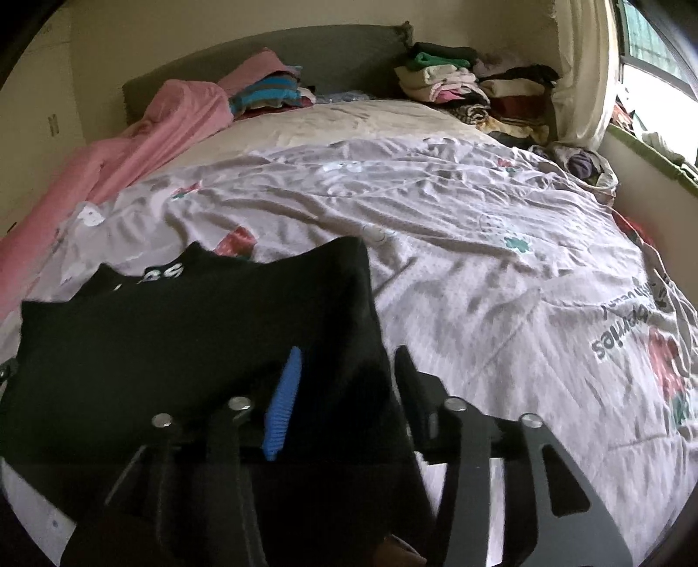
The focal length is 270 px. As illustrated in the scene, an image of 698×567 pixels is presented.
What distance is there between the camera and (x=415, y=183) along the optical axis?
1.092ft

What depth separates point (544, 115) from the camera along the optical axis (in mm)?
1058

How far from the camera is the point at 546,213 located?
11.16 inches

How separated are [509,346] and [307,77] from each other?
1832 mm

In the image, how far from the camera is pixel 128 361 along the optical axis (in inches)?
5.04

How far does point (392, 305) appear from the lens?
18.5 cm

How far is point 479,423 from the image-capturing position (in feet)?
0.21

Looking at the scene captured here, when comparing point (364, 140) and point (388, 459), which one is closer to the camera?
point (388, 459)

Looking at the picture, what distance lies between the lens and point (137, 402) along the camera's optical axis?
0.11 metres

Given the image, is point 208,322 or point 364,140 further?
point 364,140

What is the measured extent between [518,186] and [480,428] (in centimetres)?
40.6

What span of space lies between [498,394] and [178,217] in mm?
399

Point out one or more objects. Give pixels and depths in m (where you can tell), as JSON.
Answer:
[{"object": "window", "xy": [658, 74]}, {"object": "rumpled white printed sheet", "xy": [480, 244], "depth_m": 0.227}]

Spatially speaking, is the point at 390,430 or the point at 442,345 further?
the point at 442,345

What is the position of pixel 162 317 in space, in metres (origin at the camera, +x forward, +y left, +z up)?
(0.159, 0.132, -0.023)

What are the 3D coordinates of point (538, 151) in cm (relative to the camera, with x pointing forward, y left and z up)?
(104.3, -104.3, 73.7)

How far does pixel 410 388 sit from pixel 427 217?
222 mm

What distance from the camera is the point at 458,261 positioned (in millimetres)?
216
